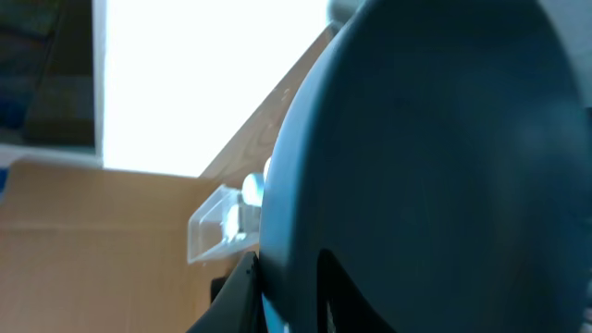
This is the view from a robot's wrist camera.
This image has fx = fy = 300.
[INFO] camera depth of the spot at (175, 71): 64.7 centimeters
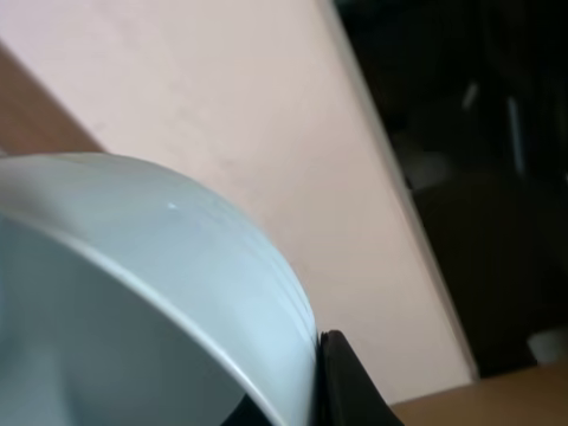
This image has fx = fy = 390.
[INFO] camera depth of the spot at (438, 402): 110.7 centimeters
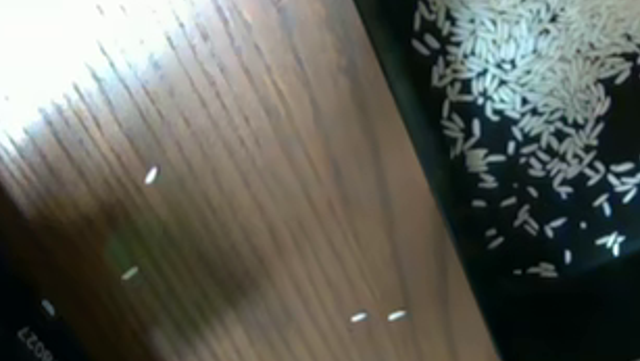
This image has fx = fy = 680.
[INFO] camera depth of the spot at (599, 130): 21.6 centimeters
